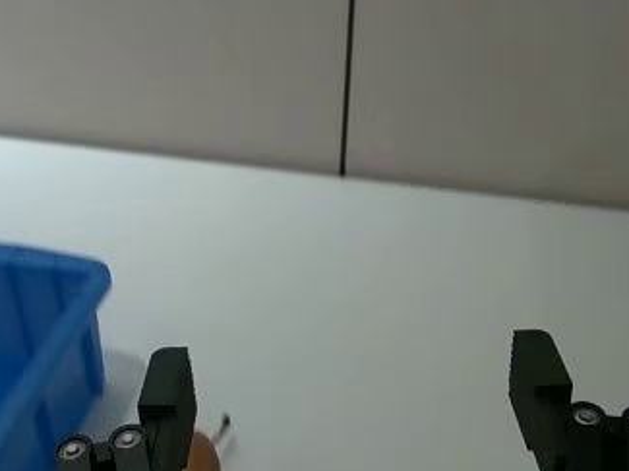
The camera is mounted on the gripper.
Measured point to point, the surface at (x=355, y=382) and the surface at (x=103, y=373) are 13 cm apart.
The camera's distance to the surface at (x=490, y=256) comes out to 52 cm.
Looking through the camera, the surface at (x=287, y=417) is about 41 cm away.
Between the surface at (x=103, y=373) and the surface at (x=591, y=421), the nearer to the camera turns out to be the surface at (x=591, y=421).
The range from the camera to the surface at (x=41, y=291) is 39 cm.
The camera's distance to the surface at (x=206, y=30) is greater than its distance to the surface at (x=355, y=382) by 13 cm.
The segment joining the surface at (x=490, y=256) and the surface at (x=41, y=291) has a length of 29 cm.
